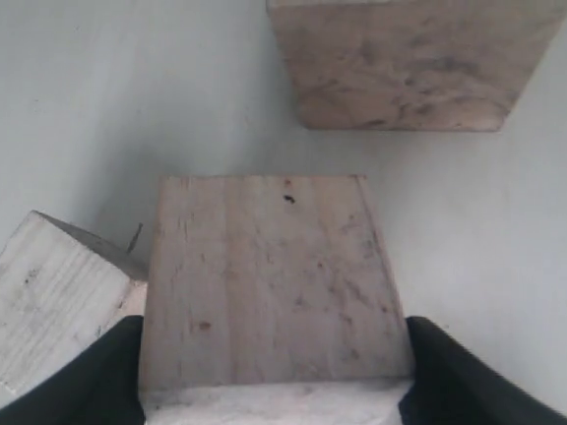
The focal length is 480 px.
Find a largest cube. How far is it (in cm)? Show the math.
Position in the image: (412, 59)
Opposite edges: (285, 65), (537, 65)
Span in the image = 537 - 285 = 252 px
Physical span ≈ 7.7 cm
Distance = focal length * physical span / span in the image = 480 * 7.7 / 252 = 14.7 cm
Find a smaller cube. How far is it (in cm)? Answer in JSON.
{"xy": [43, 299], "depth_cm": 16.1}
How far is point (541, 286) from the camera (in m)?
0.174
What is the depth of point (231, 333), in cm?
9.9
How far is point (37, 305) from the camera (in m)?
0.161
